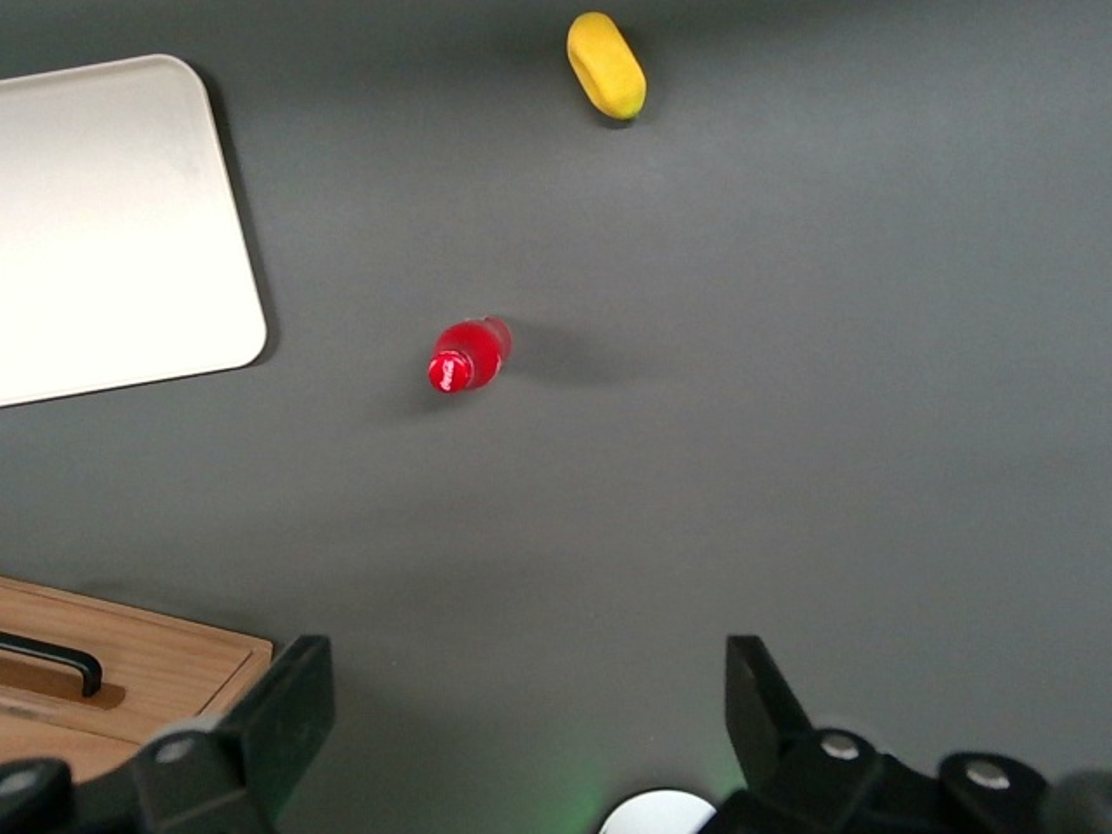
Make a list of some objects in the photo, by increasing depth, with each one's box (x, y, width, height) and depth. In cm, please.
red bottle: [427, 316, 86, 77]; 48.5 cm
yellow mango: [566, 12, 80, 108]; 52.4 cm
white tray: [0, 56, 266, 351]; 59.7 cm
wooden drawer box: [0, 579, 273, 203]; 60.4 cm

